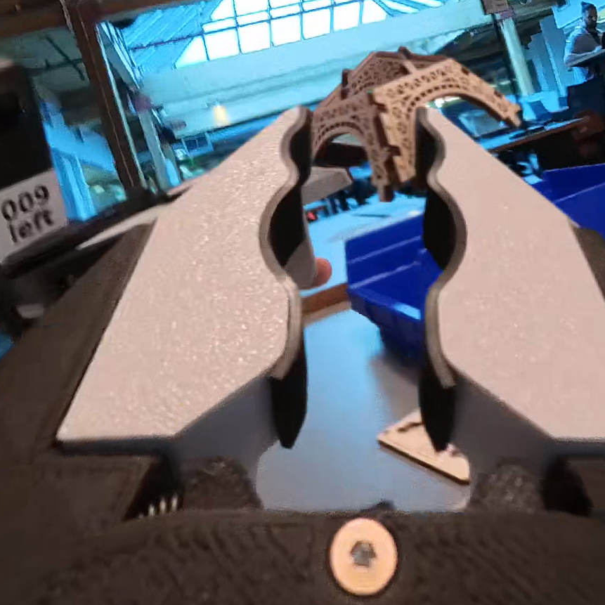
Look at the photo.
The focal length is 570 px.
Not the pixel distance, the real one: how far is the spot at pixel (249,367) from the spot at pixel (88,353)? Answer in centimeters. Approx. 2.1 cm.
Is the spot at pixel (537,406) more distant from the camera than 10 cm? No.
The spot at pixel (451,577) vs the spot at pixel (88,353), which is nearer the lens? The spot at pixel (451,577).
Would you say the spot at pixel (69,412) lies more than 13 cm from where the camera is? No.
